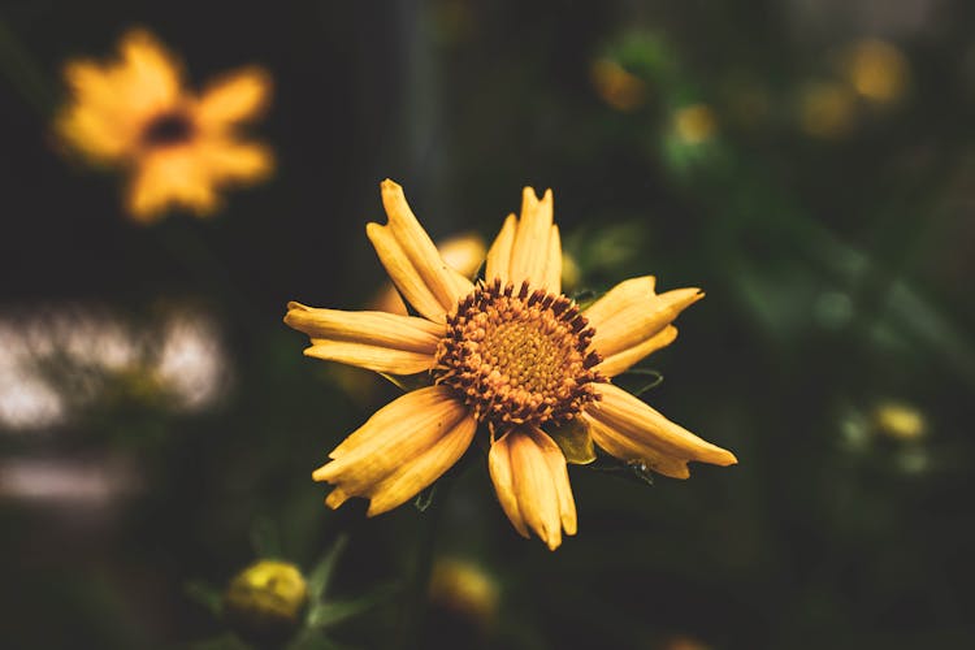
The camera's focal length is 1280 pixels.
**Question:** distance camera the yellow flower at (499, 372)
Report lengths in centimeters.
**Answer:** I'd estimate 14.2cm.

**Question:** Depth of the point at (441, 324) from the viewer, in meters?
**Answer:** The camera is 0.141m from the point at (441, 324).

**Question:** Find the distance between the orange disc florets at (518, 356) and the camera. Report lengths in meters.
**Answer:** It's roughly 0.147m from the lens.

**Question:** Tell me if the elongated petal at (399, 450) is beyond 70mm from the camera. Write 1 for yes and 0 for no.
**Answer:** 1

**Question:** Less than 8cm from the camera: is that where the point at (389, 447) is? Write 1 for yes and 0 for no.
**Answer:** 0

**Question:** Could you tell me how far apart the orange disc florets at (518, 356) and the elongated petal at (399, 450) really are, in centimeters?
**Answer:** roughly 2.3cm

